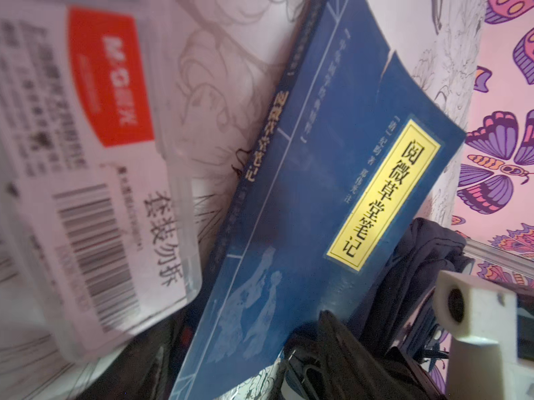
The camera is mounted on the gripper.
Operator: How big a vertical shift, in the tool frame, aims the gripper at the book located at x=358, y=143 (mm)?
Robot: Up 58 mm.
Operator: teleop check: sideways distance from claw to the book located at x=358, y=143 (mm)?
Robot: Right 61 mm.
